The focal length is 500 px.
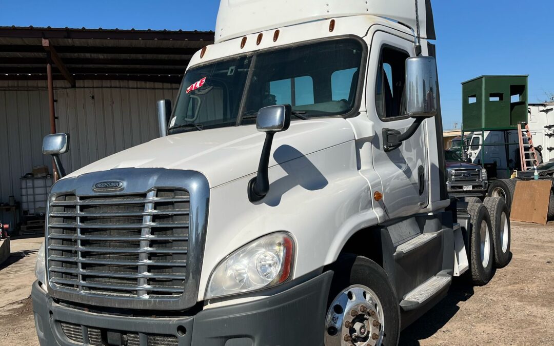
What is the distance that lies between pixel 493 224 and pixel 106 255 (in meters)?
5.50

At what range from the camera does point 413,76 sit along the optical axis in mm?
3604

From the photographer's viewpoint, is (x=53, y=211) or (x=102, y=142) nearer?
(x=53, y=211)

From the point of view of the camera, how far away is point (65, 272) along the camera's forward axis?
10.2 ft

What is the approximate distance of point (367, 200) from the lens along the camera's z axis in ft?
11.6

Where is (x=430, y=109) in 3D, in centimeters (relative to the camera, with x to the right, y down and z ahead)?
(111, -46, 359)

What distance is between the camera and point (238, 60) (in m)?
4.40

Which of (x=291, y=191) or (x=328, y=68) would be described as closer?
(x=291, y=191)

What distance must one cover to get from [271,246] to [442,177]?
2895 mm

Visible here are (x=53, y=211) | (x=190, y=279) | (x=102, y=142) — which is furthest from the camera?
(x=102, y=142)

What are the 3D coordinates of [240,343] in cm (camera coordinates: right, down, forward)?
(-19, 91, 263)

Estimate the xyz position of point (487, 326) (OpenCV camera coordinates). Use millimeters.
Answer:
(2009, 1472, 4738)

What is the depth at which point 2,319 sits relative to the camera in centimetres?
575

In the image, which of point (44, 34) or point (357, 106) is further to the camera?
point (44, 34)

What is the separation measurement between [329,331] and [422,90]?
1.82m

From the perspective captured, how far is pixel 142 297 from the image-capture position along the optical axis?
2.78 metres

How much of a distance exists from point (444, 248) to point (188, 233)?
2.96 metres

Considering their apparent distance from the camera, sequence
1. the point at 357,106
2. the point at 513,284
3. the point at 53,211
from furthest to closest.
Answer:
1. the point at 513,284
2. the point at 357,106
3. the point at 53,211

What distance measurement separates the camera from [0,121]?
14422 millimetres

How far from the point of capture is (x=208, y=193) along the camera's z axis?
8.95ft

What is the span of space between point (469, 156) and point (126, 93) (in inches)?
548

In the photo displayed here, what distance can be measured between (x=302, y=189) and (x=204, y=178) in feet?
2.34

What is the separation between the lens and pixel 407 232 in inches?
173
